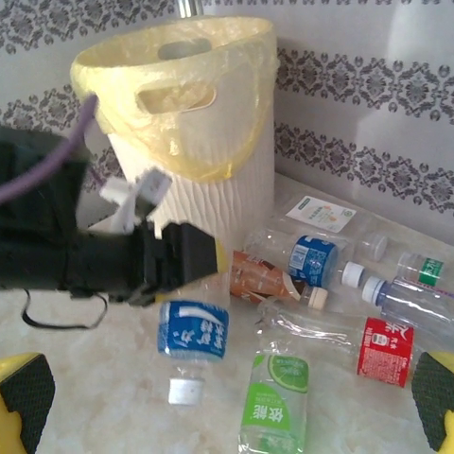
- In image terms, which way, right or left, should the gripper shift to go from the green-label bottle seen at x=274, y=407 over to the blue-label bottle seen at x=193, y=331?
- left
- To separate the green-label bottle seen at x=274, y=407 from the blue-label bottle seen at x=193, y=331 by inserting the gripper between them, on which side of the green-label bottle seen at x=274, y=407 does it enter in the image, right or left?
- left
